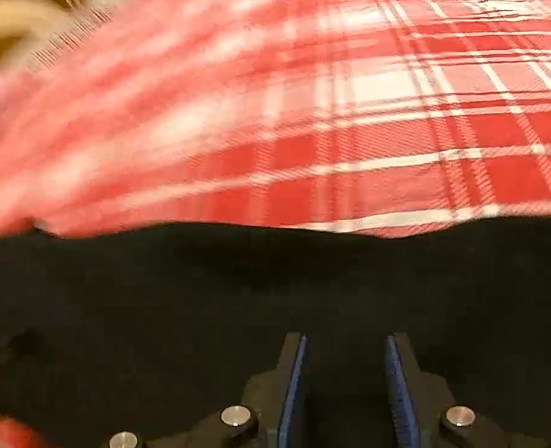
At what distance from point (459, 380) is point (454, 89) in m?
0.199

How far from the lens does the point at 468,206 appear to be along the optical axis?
168mm

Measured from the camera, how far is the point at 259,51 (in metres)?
0.371

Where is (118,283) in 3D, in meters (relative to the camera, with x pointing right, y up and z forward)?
(-0.090, -0.032, 0.199)

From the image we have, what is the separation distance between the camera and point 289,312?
0.504ft

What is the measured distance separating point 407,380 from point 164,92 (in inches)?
15.82

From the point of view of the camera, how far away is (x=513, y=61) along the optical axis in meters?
0.230

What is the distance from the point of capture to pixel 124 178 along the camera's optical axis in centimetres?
30.4

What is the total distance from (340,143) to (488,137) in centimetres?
9.1

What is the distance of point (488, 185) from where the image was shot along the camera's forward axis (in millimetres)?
171

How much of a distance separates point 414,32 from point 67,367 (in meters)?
0.373

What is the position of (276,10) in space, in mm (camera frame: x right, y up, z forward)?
(-10, 289, 453)

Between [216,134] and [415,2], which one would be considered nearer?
[216,134]

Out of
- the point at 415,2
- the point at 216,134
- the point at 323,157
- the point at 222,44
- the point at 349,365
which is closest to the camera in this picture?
the point at 349,365

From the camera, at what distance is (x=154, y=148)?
31.4cm

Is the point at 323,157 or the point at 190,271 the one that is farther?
the point at 323,157

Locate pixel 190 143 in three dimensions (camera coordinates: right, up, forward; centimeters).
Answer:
(-6.9, 6.3, 29.1)

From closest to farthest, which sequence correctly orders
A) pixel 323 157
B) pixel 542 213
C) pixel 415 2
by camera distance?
1. pixel 542 213
2. pixel 323 157
3. pixel 415 2

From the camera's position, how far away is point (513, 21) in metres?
0.274

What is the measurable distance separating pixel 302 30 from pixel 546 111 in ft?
0.891

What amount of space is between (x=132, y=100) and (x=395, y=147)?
0.353m

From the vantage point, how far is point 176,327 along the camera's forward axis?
167 mm
